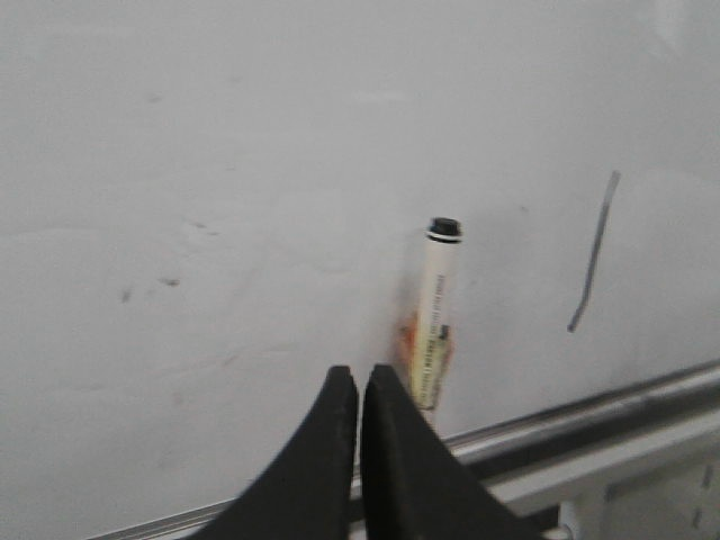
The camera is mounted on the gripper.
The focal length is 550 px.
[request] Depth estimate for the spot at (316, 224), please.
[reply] About 9.5 in.
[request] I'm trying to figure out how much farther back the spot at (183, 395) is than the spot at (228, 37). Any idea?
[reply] About 1.4 in.
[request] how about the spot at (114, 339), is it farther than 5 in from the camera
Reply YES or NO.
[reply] YES.
